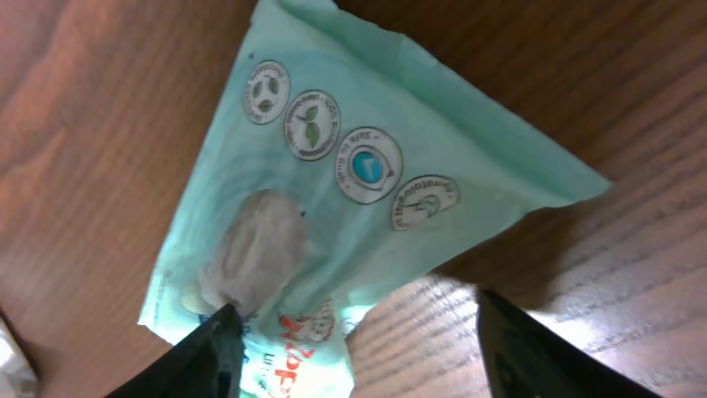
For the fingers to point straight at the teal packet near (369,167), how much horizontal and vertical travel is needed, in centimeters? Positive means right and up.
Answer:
[0.4, 4.6]
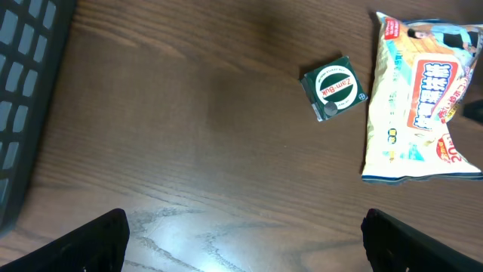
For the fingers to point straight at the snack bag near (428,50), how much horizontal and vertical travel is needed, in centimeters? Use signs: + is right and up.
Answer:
[22.0, 3.8]
